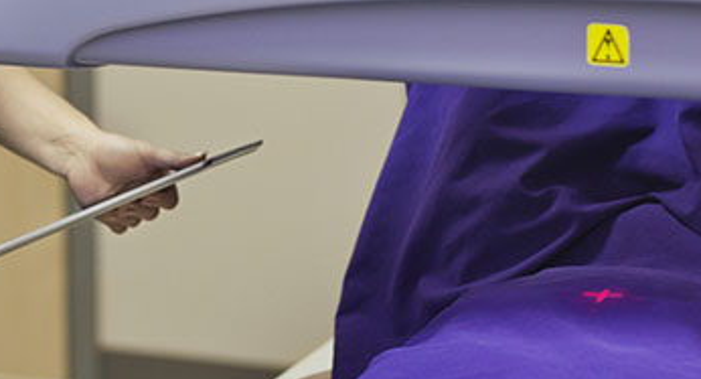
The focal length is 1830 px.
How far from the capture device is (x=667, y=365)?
1.26 meters

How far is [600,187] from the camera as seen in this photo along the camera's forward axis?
161 cm

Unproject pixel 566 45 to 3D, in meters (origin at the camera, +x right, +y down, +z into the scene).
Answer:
(0.13, -0.09, 1.12)

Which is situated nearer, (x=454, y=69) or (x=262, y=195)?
(x=454, y=69)

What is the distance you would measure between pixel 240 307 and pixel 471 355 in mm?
2101

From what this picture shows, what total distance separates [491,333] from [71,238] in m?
2.16

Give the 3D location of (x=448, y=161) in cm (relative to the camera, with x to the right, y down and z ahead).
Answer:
(9, -2, 159)

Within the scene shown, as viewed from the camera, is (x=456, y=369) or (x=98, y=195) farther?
(x=98, y=195)

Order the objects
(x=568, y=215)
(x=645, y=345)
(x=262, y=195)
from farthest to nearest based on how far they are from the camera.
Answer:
(x=262, y=195)
(x=568, y=215)
(x=645, y=345)

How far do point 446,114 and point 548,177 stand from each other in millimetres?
111

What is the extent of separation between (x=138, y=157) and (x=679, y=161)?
462mm

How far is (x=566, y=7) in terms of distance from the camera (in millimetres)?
1111

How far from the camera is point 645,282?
4.67 ft

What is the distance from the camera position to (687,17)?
1.09m

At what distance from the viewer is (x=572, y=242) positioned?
1545 millimetres

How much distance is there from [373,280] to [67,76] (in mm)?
1819

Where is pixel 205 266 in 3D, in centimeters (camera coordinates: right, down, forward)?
(-27, 14, 339)

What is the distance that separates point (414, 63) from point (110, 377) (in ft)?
8.03

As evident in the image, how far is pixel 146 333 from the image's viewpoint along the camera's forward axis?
3.46 metres

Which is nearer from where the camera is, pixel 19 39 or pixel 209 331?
pixel 19 39

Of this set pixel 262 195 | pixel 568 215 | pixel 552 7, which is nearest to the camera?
pixel 552 7

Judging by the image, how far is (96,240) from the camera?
343cm

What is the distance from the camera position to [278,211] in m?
3.31
